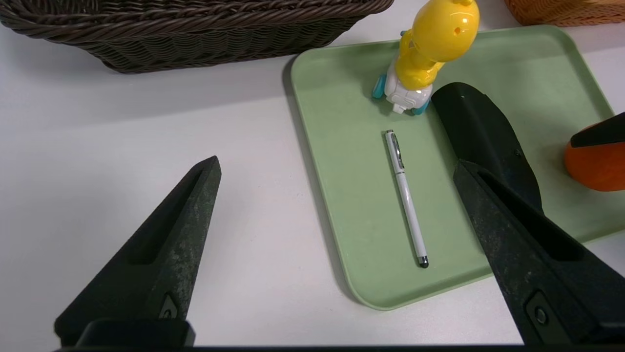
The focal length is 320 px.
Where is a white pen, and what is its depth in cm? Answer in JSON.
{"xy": [391, 140], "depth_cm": 32.2}
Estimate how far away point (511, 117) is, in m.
0.366
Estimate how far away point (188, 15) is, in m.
0.221
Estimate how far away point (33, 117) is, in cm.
27.9
